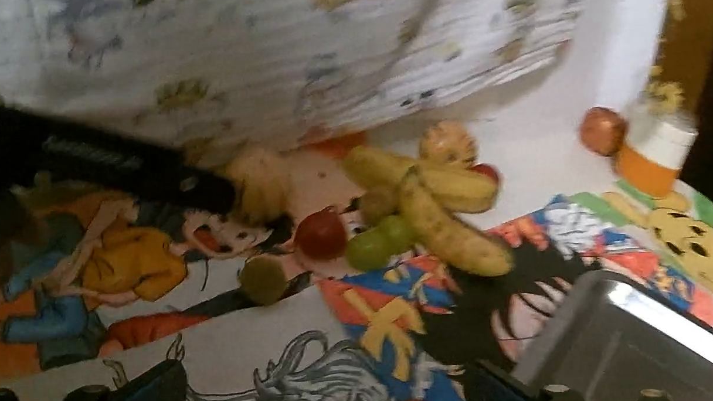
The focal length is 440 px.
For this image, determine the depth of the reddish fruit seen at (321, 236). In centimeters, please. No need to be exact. roughly 27cm
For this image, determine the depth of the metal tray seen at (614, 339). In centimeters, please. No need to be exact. roughly 23cm
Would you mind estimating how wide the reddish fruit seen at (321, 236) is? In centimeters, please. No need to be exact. roughly 3cm
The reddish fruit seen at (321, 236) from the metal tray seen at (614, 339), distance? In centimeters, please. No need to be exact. roughly 20cm
